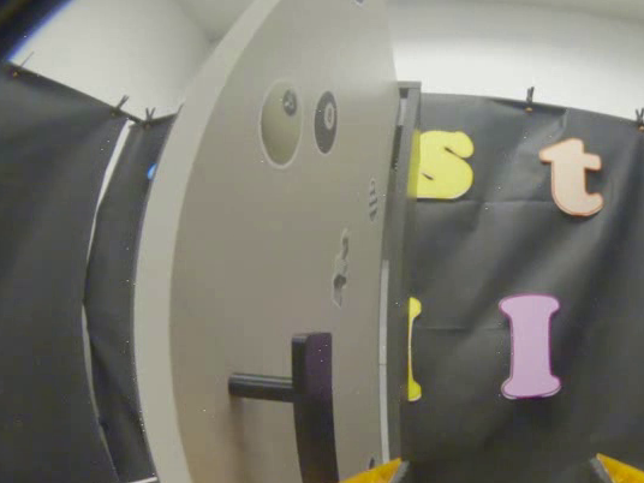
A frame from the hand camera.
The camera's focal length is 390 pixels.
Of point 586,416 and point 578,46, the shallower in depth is point 586,416.
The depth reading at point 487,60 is 121.7 centimeters.
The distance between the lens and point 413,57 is 132.3 centimeters.
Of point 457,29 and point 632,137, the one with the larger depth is point 457,29.
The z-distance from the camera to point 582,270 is 82.5 centimeters.
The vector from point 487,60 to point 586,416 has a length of 141.9 centimeters.
